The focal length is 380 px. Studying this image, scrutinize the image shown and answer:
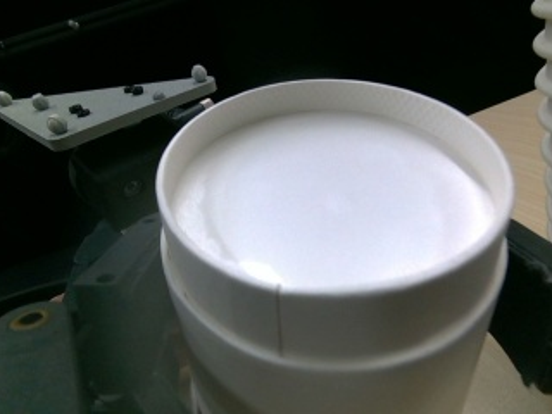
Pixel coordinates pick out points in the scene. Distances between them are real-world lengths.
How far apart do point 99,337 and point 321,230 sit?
1.74 inches

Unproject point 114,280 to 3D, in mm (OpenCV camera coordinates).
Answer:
(-29, 13, 68)

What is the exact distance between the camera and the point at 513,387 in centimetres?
17.0

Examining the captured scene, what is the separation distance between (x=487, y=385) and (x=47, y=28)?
121.3 centimetres

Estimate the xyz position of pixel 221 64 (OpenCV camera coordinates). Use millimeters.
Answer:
(-167, -442, 1167)

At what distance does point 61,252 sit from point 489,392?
1.335 feet

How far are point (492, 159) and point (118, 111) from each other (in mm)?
134

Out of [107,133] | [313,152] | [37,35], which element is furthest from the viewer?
[37,35]

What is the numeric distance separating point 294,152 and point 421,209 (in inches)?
1.16

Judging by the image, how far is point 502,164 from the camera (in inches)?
2.64

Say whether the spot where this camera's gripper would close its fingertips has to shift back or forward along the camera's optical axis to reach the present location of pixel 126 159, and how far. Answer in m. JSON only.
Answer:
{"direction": "forward", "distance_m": 0.038}

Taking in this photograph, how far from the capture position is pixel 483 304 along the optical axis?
0.206 feet

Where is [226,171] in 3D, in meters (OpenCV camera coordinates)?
(-0.010, -0.007, 0.079)

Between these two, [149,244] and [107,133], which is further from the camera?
[107,133]

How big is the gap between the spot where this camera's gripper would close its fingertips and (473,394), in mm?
131

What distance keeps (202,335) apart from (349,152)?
1.87 inches

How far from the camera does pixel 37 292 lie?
35.1 cm

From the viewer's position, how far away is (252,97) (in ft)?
0.294

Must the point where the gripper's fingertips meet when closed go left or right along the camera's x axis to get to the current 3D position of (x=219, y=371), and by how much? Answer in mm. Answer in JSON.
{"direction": "left", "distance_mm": 23}

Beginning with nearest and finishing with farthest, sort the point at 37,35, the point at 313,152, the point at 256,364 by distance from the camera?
the point at 256,364 < the point at 313,152 < the point at 37,35

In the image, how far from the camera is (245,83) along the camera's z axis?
1.196 m

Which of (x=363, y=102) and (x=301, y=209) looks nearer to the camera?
(x=301, y=209)

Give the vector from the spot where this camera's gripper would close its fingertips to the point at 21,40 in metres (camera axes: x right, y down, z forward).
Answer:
(-0.669, -0.437, 0.872)

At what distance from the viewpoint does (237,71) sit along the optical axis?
118.5 cm

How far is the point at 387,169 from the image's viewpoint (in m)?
0.077

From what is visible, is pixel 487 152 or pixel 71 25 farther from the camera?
pixel 71 25

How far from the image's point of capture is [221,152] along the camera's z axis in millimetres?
83
